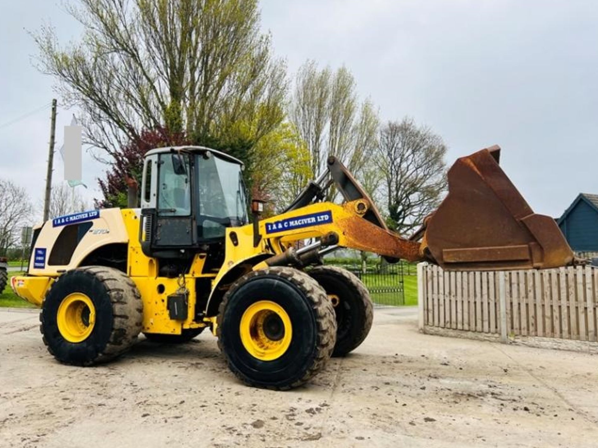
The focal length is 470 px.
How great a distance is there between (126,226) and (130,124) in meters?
12.4

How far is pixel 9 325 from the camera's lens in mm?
9572

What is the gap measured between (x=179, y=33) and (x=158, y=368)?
14938 mm

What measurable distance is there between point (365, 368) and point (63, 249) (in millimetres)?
4682

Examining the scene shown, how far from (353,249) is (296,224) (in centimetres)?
72

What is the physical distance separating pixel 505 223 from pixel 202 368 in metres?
3.83

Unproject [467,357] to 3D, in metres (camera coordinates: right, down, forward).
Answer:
(2.50, 1.97, 6.99)

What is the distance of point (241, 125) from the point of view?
18123 millimetres

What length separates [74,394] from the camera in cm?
461

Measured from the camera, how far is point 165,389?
189 inches

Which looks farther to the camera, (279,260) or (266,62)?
(266,62)

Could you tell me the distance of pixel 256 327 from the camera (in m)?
5.08

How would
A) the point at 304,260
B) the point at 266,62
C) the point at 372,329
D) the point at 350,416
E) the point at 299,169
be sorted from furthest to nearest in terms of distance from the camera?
1. the point at 299,169
2. the point at 266,62
3. the point at 372,329
4. the point at 304,260
5. the point at 350,416

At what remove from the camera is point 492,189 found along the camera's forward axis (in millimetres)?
4476

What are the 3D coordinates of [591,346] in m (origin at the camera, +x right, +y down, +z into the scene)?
(4.63, 1.94, 7.50)

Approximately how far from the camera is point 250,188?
57.5 ft

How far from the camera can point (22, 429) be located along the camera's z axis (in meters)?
3.66

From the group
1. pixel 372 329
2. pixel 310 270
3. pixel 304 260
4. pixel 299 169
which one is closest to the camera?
pixel 304 260

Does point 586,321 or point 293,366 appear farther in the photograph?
point 586,321

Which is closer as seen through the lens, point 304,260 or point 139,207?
point 304,260

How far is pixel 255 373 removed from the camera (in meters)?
4.81

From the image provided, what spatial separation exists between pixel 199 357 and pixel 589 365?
5408 mm

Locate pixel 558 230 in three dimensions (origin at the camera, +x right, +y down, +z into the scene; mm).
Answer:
(2321, 54, 4223)
